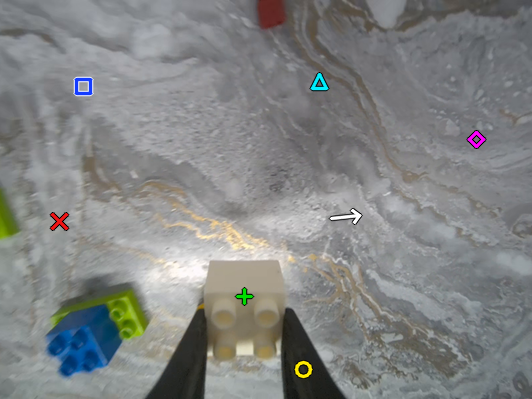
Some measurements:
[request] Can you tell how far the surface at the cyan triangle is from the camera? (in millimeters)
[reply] 134 millimetres
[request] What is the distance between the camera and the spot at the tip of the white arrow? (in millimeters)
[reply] 155 millimetres
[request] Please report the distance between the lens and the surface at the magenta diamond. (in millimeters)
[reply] 147 millimetres
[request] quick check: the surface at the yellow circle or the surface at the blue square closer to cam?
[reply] the surface at the yellow circle
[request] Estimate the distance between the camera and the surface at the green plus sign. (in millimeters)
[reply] 82 millimetres
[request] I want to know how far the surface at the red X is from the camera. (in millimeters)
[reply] 145 millimetres
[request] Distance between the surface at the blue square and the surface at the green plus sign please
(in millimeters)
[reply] 148 millimetres
